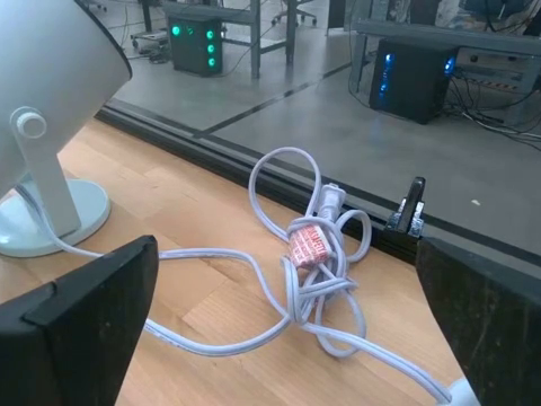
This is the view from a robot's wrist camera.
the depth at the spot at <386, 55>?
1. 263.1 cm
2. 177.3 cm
1.
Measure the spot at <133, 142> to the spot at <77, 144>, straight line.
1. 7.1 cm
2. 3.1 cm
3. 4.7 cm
1.
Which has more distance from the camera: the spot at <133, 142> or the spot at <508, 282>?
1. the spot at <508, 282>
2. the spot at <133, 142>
2.
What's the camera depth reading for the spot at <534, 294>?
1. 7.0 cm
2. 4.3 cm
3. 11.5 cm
1.
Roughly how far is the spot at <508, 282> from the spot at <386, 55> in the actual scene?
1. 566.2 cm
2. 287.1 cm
2.
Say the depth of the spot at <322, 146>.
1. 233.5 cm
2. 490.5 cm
1.
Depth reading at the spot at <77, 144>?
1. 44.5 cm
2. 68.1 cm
1.
